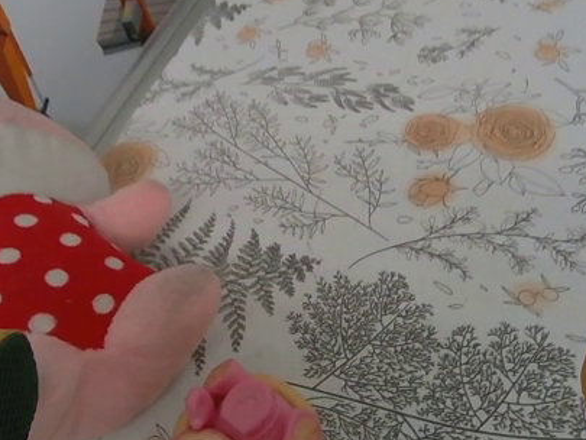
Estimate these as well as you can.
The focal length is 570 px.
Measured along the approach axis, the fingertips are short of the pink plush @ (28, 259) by 103 mm.
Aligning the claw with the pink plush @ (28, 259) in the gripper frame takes 103 mm to the left and 59 mm down.
